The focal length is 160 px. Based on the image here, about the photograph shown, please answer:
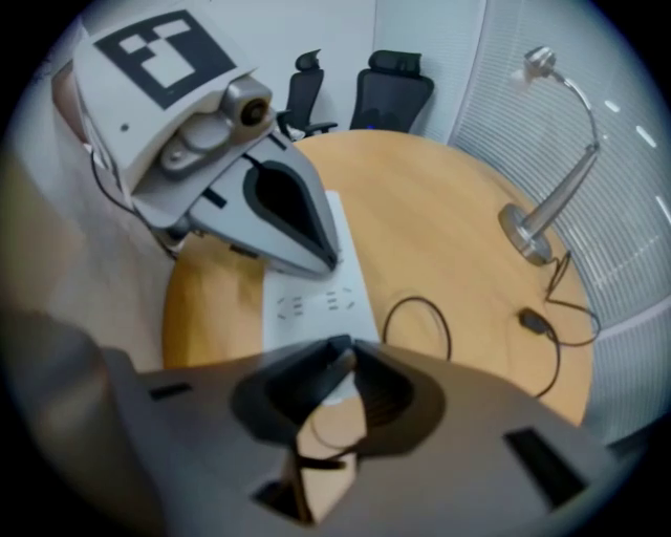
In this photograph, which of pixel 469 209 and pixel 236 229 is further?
pixel 469 209

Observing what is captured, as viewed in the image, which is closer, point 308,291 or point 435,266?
point 308,291

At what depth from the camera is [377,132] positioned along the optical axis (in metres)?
0.443

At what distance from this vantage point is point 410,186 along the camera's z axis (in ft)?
0.884

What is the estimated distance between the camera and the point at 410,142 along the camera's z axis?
41.6 cm

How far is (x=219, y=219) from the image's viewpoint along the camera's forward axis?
6.8 cm

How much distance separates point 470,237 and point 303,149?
0.415 meters

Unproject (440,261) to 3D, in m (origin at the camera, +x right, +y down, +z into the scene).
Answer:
(0.132, -0.002, 0.184)

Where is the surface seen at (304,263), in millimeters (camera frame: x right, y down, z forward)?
(-23, 0, 103)

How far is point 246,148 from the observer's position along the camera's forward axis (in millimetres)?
76

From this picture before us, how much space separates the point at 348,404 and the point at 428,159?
1.719ft

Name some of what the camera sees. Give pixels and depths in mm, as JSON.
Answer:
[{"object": "strip", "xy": [314, 305], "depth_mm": 125}]

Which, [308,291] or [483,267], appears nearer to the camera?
[308,291]

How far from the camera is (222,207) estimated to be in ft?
0.232

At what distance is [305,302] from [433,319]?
0.131 meters

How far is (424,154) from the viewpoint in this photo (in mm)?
366

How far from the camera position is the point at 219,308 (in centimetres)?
14.7

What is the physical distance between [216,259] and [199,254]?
3.7cm
